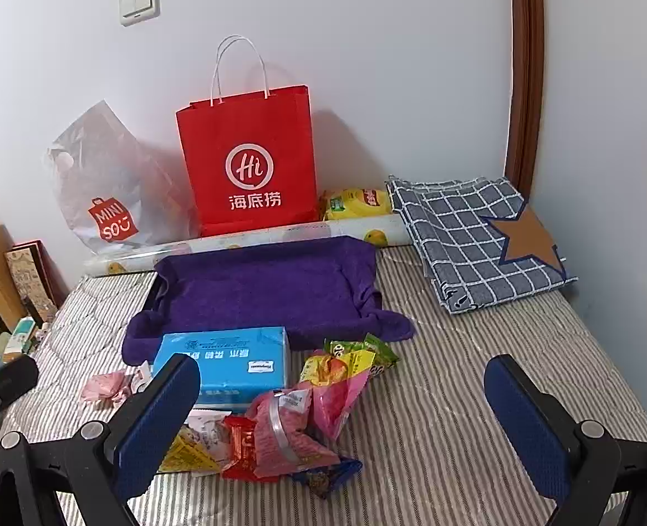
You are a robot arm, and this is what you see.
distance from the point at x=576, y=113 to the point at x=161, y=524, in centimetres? 86.1 centimetres
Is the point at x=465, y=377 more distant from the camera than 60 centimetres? no
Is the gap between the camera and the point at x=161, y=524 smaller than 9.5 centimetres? no
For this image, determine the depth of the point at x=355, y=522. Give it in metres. 0.243 metres
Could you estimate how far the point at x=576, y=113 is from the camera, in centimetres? 46.2 centimetres
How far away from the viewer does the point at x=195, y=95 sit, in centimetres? 59.0 centimetres
